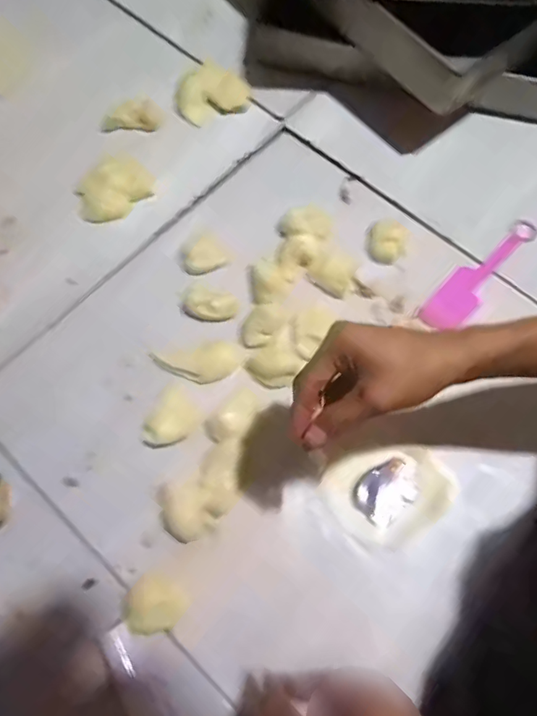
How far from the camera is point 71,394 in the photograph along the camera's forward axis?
0.494 meters

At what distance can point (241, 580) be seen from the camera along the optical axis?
0.440 metres

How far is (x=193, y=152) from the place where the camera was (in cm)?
60.5

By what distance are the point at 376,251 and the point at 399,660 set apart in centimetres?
40.1

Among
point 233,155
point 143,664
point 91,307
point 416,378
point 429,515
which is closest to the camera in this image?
point 416,378

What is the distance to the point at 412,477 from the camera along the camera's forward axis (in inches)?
18.40

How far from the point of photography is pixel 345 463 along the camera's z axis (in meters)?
0.472

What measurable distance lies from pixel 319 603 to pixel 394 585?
6.8 centimetres

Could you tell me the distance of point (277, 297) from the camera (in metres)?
0.523

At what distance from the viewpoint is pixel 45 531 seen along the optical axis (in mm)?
445

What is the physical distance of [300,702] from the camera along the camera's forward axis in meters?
0.368

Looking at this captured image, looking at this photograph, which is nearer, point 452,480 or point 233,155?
point 452,480

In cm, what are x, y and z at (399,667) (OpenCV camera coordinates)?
(10.9, 25.8, 40.7)

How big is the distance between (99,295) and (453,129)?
1.659 ft

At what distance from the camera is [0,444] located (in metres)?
0.473

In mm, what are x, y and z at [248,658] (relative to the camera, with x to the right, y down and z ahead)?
(-17, 256, 416)

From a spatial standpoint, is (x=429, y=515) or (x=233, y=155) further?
(x=233, y=155)

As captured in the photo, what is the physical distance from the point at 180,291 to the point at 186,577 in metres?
0.285

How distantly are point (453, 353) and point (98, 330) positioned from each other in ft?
1.216

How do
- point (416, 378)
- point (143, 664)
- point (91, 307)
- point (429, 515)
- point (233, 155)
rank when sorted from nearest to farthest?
point (416, 378) < point (143, 664) < point (429, 515) < point (91, 307) < point (233, 155)

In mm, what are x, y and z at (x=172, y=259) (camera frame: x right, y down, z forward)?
(-107, -111, 547)

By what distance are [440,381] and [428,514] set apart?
0.195m
